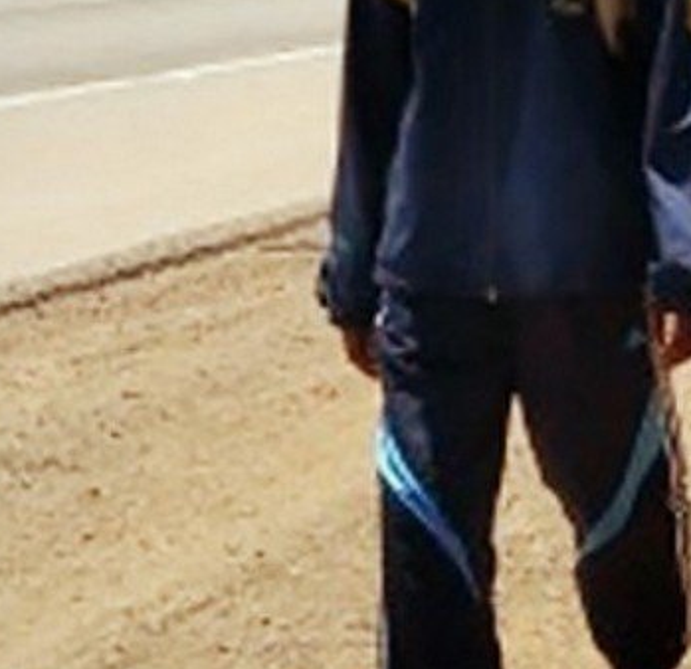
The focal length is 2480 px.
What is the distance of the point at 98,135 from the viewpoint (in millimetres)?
12115

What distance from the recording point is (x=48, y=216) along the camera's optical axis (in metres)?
9.87

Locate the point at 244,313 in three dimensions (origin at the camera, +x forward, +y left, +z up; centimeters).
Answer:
(797, 32, 7)

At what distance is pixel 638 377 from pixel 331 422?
282cm

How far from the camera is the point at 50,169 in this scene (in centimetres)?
1103

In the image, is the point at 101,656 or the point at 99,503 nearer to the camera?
the point at 101,656

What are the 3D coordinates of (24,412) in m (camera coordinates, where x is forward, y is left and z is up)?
(6.72, 0.86, -0.21)

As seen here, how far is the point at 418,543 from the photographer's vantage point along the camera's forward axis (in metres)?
3.79

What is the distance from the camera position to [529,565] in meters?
5.31

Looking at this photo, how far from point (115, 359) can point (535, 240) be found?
377 centimetres

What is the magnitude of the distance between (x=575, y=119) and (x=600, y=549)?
28.0 inches

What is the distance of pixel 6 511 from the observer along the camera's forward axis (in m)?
5.81

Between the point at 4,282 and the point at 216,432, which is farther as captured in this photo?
the point at 4,282

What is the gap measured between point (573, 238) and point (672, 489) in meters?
0.48

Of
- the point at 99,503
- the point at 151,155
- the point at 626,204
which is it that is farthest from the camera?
the point at 151,155

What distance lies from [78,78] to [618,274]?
35.6 ft

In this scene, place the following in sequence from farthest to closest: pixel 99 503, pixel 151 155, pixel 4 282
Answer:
pixel 151 155
pixel 4 282
pixel 99 503

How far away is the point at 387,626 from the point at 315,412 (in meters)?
2.83

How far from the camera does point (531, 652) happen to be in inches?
189

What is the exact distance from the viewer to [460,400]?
12.4 feet

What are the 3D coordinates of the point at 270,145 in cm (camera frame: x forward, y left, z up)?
(1190, 36, 91)

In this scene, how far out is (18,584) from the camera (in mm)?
5297

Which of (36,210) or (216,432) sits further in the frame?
(36,210)
